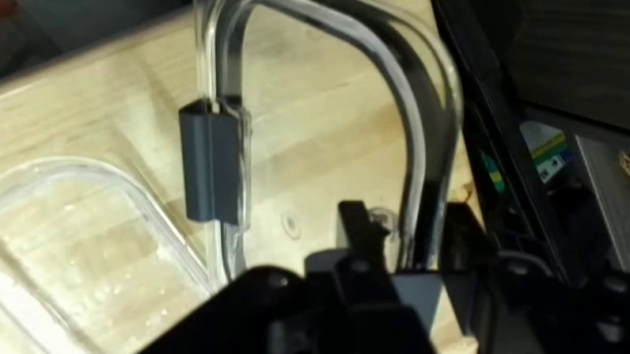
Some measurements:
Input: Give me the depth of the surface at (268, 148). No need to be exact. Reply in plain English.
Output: The surface at (268, 148) appears at a camera distance of 14 in.
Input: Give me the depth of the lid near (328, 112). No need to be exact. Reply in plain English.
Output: The lid near (328, 112) appears at a camera distance of 14 in.
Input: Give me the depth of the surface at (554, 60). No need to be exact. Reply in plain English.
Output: The surface at (554, 60) appears at a camera distance of 26 in.
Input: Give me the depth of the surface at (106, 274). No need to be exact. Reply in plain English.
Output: The surface at (106, 274) appears at a camera distance of 14 in.
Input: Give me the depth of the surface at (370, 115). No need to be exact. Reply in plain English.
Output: The surface at (370, 115) appears at a camera distance of 15 in.
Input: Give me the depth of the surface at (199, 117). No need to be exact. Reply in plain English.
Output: The surface at (199, 117) appears at a camera distance of 9 in.
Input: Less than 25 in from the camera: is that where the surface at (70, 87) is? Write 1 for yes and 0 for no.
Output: 1
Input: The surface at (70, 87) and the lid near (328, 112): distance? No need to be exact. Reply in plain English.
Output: The distance from the surface at (70, 87) to the lid near (328, 112) is 6 in.
